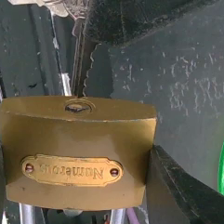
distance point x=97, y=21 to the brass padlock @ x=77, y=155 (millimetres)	51
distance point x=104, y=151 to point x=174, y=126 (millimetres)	365
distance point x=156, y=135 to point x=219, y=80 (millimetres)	136
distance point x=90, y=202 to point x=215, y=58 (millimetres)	415
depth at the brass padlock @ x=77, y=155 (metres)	0.133
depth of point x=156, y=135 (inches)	18.6
